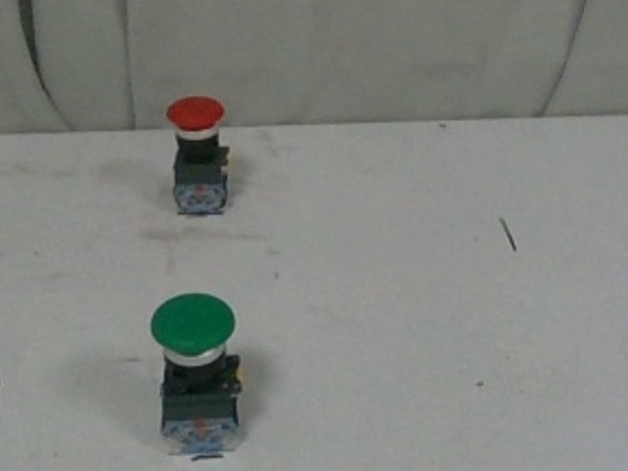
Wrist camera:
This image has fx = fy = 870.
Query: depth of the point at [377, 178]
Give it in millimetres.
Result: The depth is 646 millimetres.
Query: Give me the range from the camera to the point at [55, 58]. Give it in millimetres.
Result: About 643 millimetres from the camera.
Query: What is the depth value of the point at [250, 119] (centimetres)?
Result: Around 70.3 centimetres.
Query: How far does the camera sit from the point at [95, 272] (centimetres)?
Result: 54.9 centimetres, roughly.
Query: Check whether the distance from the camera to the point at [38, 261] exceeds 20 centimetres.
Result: yep
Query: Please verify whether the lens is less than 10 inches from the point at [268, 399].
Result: nope
